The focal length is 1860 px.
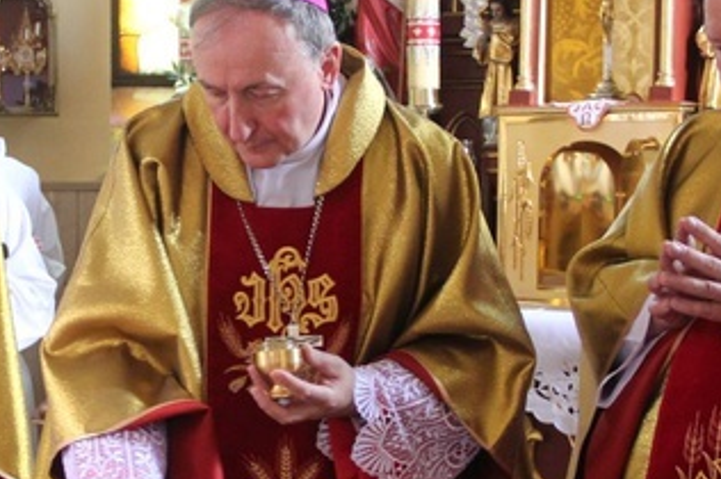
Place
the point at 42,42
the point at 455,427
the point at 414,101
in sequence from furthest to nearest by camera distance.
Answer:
the point at 42,42 > the point at 414,101 > the point at 455,427

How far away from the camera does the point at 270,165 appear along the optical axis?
319 cm

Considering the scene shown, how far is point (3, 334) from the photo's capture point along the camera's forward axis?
169 inches

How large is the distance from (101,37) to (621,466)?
21.0 feet

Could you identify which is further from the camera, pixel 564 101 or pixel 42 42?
pixel 42 42

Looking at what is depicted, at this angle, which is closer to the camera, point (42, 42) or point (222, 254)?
point (222, 254)

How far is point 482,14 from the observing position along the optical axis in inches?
296

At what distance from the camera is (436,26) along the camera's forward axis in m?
6.82

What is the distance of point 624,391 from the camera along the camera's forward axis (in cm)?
322

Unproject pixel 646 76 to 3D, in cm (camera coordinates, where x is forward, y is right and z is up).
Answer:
(710, 107, 61)

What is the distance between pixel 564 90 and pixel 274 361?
4.59 meters

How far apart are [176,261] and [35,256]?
110 inches

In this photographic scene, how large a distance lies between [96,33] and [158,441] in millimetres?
6310

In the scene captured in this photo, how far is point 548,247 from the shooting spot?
23.4ft

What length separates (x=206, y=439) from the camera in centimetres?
313

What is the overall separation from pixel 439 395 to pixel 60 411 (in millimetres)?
618

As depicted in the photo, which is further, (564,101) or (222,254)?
(564,101)

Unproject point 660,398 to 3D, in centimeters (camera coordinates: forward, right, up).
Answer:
(315, 50, -27)

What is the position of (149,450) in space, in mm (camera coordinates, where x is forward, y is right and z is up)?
(3037, -347, -347)

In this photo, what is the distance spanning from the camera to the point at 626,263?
3.30 m

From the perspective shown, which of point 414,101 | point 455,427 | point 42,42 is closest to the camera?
point 455,427

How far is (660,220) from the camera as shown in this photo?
3.32 m

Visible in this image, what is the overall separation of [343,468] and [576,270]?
60cm
